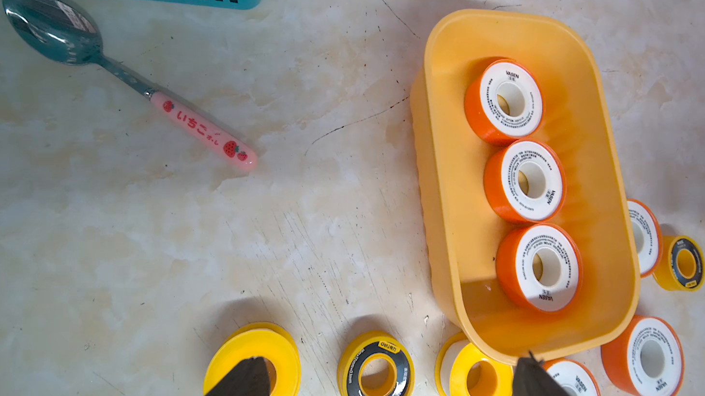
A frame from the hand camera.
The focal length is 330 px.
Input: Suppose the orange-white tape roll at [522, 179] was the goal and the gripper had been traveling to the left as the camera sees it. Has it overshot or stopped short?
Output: overshot
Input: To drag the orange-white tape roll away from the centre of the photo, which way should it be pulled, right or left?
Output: right
